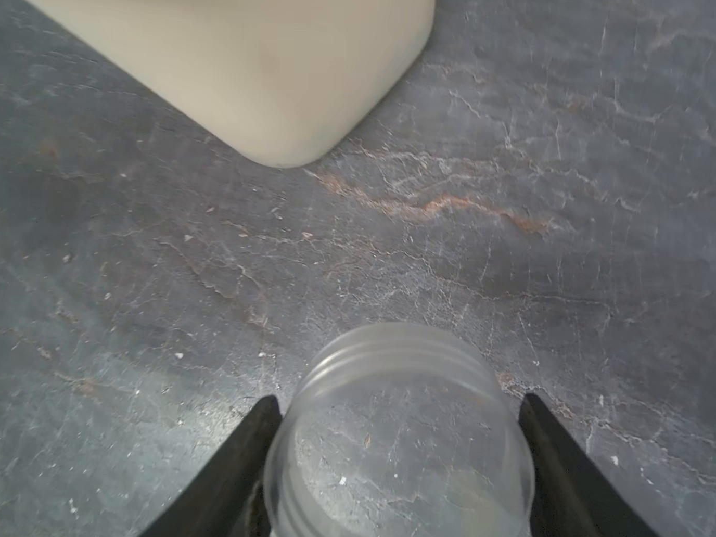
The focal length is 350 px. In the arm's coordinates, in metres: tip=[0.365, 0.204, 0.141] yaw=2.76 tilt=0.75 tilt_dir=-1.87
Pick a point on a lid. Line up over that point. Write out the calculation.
Lid: at (397, 463)
Spot straight below the gripper: (404, 425)
Offset right in the image ≈ -0.001 m
Offset up in the image ≈ -0.004 m
Image right, in the arm's axes = (cos(yaw), sin(yaw)) = (cos(2.76), sin(2.76)) = (-0.928, 0.372)
Image up, in the arm's axes = (-sin(yaw), cos(yaw)) = (-0.372, -0.928)
Move = offset right × image right + offset up × image up = -0.001 × (-0.928, 0.372) + (-0.004) × (-0.372, -0.928) = (0.002, 0.003) m
New position = tip + move = (0.365, 0.204) + (0.002, 0.003) = (0.367, 0.207) m
Distance to move = √(0.002² + 0.003²) = 0.004 m
Lined up to begin with (within 0.02 m)? 0.004 < 0.02, so yes
